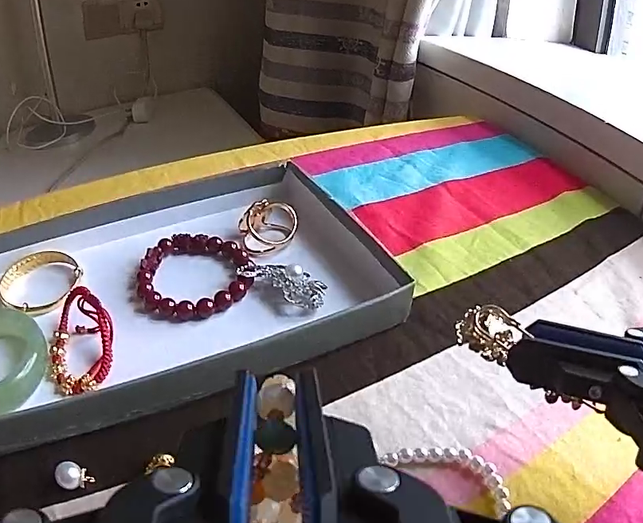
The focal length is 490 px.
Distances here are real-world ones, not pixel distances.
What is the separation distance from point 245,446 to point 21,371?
19.0 centimetres

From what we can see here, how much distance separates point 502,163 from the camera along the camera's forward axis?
0.48 m

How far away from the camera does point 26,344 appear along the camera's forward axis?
241 millimetres

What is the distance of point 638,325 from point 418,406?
18.7cm

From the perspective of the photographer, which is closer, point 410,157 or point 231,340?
point 231,340

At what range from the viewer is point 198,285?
30.7 centimetres

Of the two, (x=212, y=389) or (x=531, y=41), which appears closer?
(x=212, y=389)

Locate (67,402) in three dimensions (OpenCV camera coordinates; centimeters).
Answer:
(-11.4, 6.4, 19.5)

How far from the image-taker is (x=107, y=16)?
87.5 centimetres

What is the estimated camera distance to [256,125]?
115.5cm

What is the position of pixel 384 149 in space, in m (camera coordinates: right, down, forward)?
(0.065, -0.113, 0.486)

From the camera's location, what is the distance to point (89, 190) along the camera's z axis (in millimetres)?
404

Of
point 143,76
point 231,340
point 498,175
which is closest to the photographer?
point 231,340

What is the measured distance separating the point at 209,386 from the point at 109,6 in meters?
0.95

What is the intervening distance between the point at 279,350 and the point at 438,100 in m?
0.54

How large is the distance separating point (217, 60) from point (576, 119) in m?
0.84

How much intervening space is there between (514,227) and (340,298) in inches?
6.92

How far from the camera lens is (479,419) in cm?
23.8

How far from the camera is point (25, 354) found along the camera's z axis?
0.23 metres

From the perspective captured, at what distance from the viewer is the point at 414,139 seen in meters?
0.51

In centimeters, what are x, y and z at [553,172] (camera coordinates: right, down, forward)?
(24.8, -9.4, 47.6)

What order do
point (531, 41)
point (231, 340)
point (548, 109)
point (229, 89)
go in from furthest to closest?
point (229, 89), point (531, 41), point (548, 109), point (231, 340)

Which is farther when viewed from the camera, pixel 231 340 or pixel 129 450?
pixel 231 340
